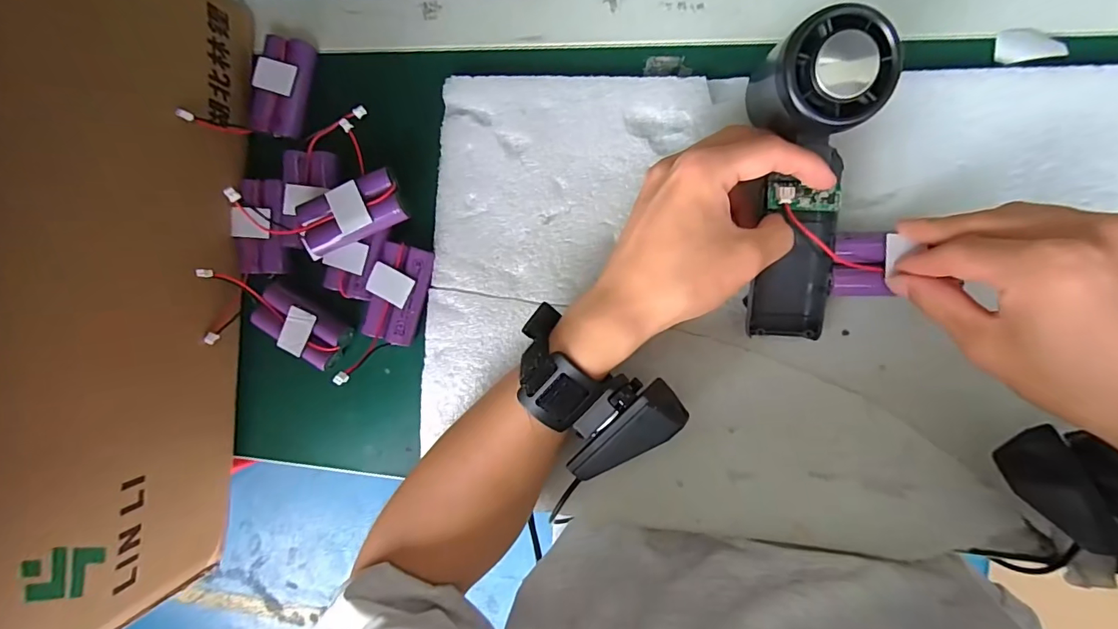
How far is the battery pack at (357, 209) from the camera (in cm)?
31.0
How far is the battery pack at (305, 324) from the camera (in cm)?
33.2
